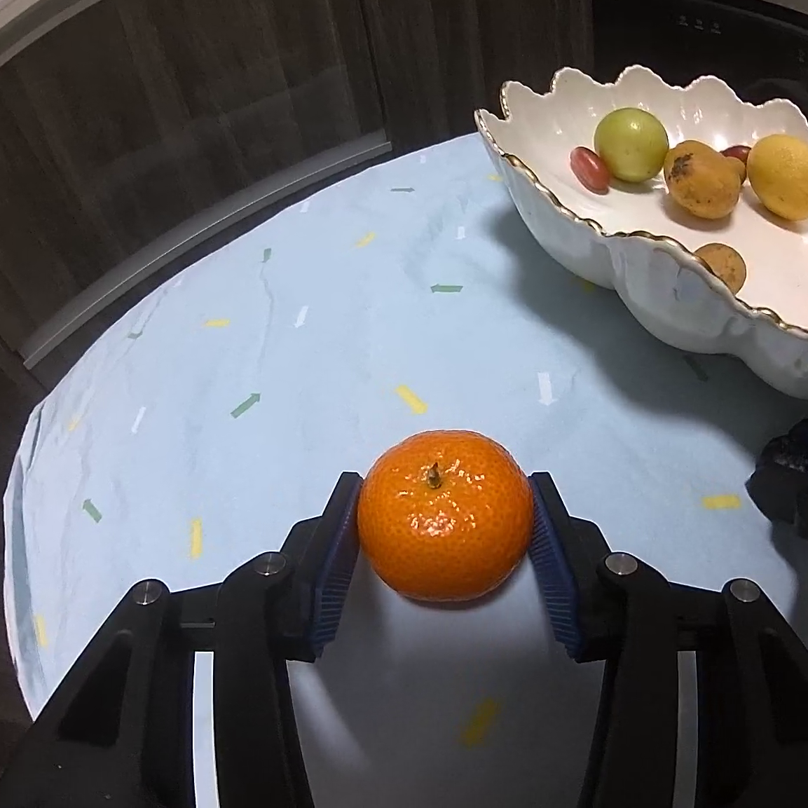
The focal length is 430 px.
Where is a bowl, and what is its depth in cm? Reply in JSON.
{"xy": [630, 240], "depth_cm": 10.2}
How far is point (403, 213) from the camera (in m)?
0.249
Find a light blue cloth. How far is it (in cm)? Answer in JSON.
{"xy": [318, 312], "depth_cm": 19.8}
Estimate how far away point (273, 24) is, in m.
0.343
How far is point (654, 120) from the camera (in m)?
0.205
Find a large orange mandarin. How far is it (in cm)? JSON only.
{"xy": [443, 518], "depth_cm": 9.3}
